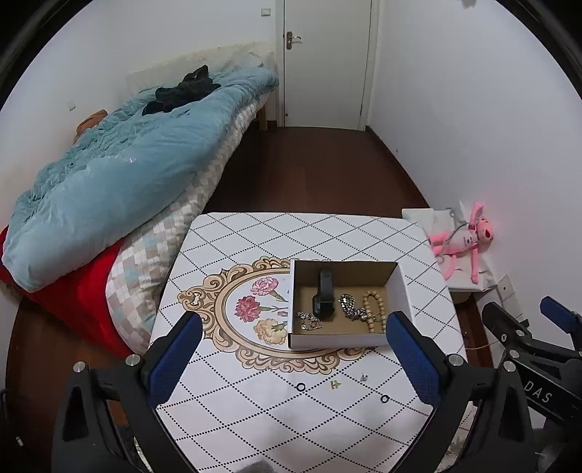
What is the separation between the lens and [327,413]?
0.24m

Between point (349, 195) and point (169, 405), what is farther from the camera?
point (349, 195)

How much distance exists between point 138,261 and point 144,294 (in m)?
0.07

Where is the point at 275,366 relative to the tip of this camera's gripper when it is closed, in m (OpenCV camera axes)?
(-0.025, 0.139, 0.162)

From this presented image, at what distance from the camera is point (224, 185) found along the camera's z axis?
1.33 metres

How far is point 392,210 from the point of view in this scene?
1.22m

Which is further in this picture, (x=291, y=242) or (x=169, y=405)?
(x=291, y=242)

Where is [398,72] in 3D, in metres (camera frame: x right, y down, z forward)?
(0.788, -1.303, 1.148)

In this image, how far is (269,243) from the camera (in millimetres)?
447

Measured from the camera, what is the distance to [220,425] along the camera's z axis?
22.5 centimetres

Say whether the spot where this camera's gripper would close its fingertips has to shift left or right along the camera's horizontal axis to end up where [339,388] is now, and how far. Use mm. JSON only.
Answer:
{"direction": "right", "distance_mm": 67}

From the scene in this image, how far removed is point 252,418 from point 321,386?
108mm

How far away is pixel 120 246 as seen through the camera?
1.240ft

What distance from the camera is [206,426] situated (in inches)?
8.70

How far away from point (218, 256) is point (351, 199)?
1.02 m

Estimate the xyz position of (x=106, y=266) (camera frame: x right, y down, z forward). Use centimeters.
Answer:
(-37.2, 3.8, 32.9)

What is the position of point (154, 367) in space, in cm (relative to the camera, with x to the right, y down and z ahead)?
(-5.1, 4.4, 6.1)

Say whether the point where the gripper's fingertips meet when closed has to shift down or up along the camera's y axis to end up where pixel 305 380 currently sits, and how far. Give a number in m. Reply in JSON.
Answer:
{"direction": "down", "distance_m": 0.156}

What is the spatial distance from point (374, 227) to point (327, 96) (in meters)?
1.92

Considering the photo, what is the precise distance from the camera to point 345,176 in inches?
56.11

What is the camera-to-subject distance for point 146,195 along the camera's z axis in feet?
1.32

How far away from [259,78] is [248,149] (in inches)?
24.18

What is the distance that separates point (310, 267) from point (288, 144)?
1663 millimetres

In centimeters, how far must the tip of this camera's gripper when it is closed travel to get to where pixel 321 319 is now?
23.0

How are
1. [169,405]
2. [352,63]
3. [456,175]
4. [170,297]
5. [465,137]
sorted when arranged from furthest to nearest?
1. [352,63]
2. [456,175]
3. [465,137]
4. [170,297]
5. [169,405]

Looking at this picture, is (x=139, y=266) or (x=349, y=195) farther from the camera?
(x=349, y=195)

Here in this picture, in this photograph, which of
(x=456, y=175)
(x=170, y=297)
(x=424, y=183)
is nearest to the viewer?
(x=170, y=297)
